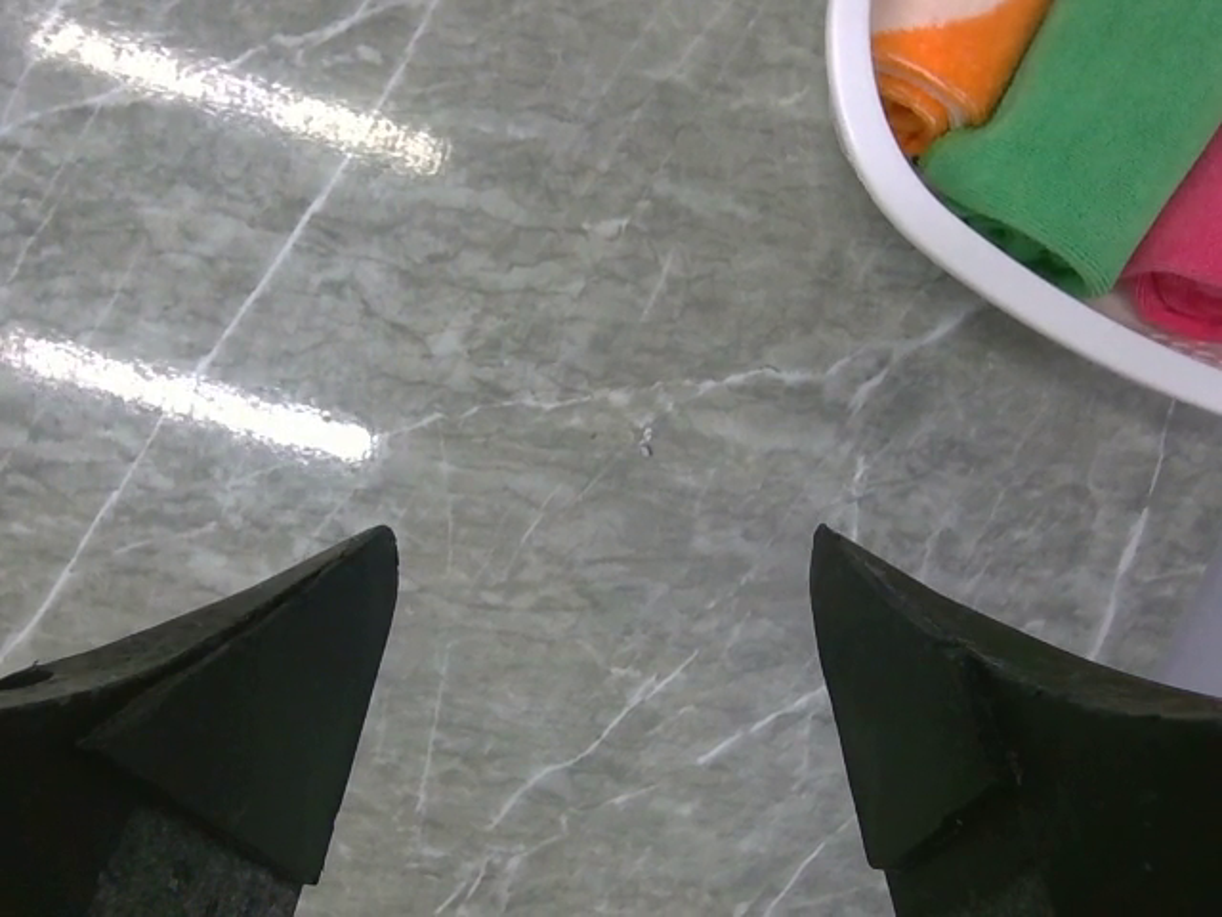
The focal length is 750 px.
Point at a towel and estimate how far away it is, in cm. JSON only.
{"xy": [1110, 113], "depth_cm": 22.2}
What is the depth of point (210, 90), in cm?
27.1
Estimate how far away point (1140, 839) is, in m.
0.06
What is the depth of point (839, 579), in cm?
12.9
